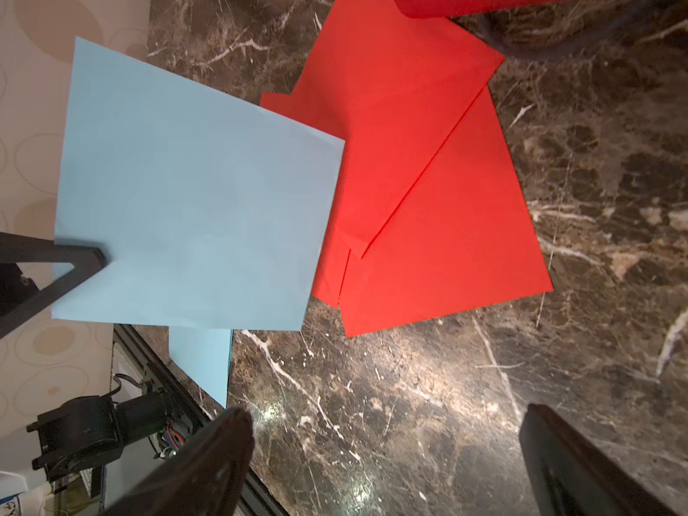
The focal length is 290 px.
Can you see if the blue paper seen at (197,185) is left of the fingertips?

yes

how far till the fingertips are even with the blue paper seen at (197,185)

6.3in

From the camera's perspective on the wrist, up or down to point at the blue paper seen at (197,185)?

up

